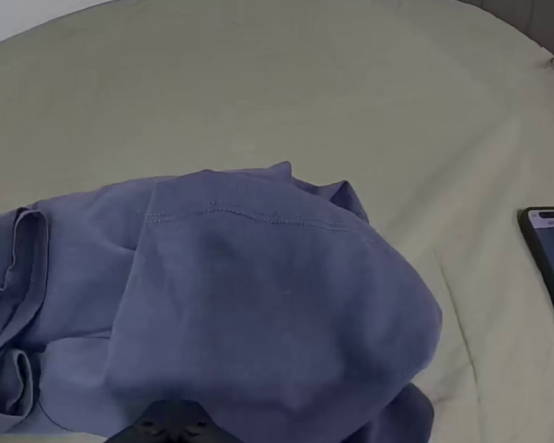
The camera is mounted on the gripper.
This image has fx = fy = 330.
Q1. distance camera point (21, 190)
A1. It's roughly 219 millimetres from the lens.

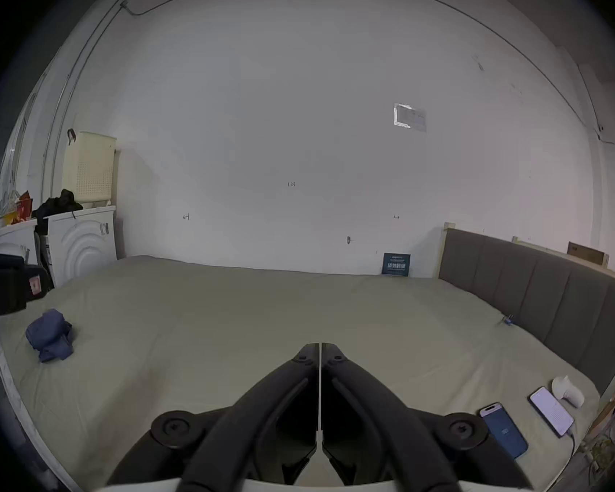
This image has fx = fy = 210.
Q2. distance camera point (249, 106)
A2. It's roughly 1004 millimetres from the lens.

